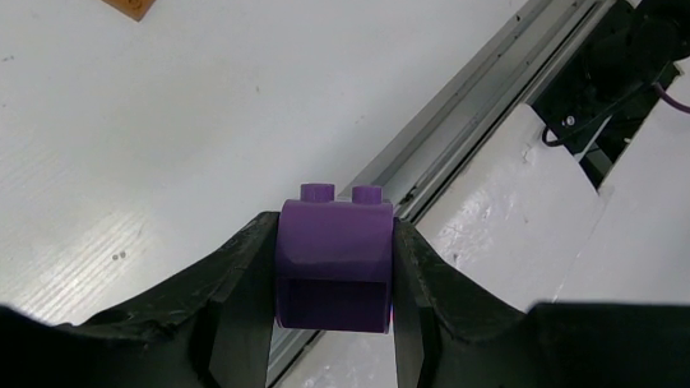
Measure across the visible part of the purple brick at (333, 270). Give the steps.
Actual size ≈ 3.7 cm
Opposite edges: (331, 329), (336, 202)
Size in pixels = √((336 − 331)² + (329 − 202)²) = 127 px
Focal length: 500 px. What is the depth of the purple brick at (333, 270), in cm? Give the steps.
Distance = focal length × actual size ÷ size in pixels = 500 × 3.7 ÷ 127 = 14.6 cm
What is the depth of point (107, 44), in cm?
37.6
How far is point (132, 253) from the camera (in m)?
0.358
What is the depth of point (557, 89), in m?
0.510
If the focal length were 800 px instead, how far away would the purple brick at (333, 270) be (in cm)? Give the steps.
Distance = focal length × actual size ÷ size in pixels = 800 × 3.7 ÷ 127 = 23.3 cm
